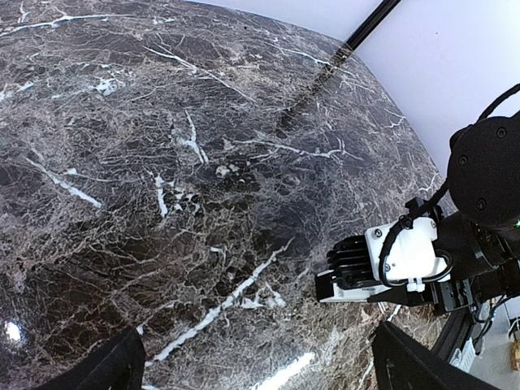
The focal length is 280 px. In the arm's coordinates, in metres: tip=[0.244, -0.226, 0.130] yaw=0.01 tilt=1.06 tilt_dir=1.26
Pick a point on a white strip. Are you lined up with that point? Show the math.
White strip: at (214, 313)
Where the gripper would land if lowered vertically: (179, 345)
Gap right in the image ~ 0.026 m
Gap up in the image ~ 0.029 m
Image right, in the arm's axes = (cos(yaw), sin(yaw)) = (cos(0.01), sin(0.01)) = (1.000, 0.010)
Image up, in the arm's axes = (-sin(yaw), cos(yaw)) = (-0.010, 1.000)
Move = gap right * image right + gap up * image up = 0.026 * (1.000, 0.010) + 0.029 * (-0.010, 1.000) = (0.026, 0.029) m
Goal = tip + move = (0.244, -0.226) + (0.026, 0.029) = (0.270, -0.197) m
Length of the move = sqrt(0.026**2 + 0.029**2) = 0.039 m
Lined up (within 0.02 m)? 0.039 >= 0.02, so no
